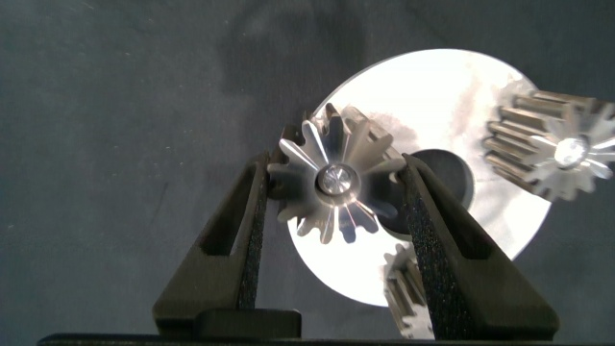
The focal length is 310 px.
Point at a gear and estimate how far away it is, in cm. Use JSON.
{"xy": [332, 183], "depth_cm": 11.3}
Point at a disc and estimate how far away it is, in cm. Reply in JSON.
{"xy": [432, 92], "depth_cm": 13.7}
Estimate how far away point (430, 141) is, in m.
0.145
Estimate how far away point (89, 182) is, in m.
0.147
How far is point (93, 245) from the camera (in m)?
0.159
